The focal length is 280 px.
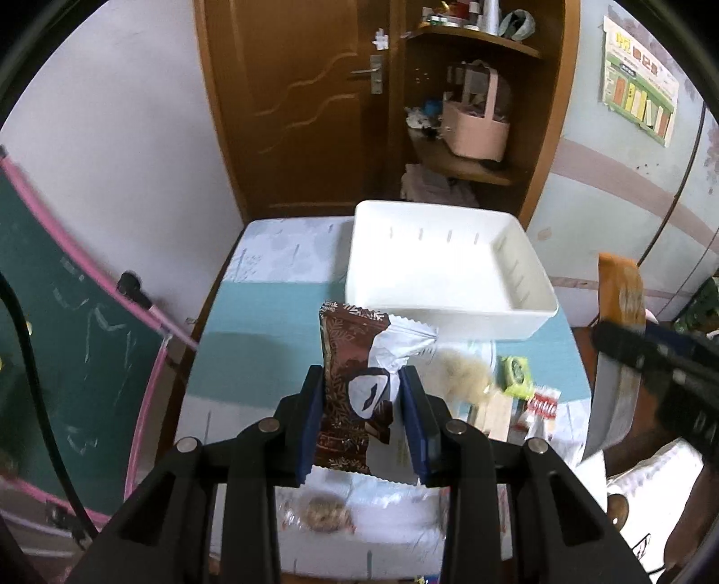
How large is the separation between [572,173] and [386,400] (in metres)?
0.86

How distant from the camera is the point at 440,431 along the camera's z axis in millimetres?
72

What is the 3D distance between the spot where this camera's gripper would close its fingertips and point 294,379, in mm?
270

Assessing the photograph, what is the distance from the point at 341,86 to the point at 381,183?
0.56m

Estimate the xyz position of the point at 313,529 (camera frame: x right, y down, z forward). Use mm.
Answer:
(-51, 259, 237)

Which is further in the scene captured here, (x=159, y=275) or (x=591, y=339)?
(x=591, y=339)

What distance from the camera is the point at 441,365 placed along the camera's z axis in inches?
12.80

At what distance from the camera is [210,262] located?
1248 millimetres

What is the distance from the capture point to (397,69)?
2.741ft

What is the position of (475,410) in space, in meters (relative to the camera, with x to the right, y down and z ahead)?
(0.157, 0.142, 0.327)

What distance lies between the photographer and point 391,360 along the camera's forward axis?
10.5 cm

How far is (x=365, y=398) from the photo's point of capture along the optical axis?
102mm

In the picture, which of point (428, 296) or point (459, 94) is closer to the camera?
point (428, 296)

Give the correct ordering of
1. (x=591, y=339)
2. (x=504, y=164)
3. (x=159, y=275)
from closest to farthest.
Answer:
(x=504, y=164), (x=159, y=275), (x=591, y=339)

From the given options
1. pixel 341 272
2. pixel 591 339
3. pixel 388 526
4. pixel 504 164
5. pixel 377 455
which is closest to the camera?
pixel 377 455

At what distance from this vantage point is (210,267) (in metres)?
1.25

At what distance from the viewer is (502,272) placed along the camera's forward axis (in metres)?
0.49

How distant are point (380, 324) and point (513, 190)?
2.700 feet

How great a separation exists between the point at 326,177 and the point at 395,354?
1.40 metres

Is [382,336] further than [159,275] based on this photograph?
No

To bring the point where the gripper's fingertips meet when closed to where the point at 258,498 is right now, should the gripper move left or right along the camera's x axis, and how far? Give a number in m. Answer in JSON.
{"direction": "left", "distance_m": 0.021}

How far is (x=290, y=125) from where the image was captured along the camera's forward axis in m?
1.09

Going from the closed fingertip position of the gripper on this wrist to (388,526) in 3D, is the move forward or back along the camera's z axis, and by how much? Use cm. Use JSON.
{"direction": "forward", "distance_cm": 11.9}

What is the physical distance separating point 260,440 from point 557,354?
483 mm

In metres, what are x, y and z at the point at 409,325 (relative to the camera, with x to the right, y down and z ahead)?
(0.021, 0.009, 0.113)

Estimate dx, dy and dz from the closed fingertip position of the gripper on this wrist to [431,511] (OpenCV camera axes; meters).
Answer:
(0.090, 0.217, 0.126)

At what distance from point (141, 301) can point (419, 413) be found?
2.139ft
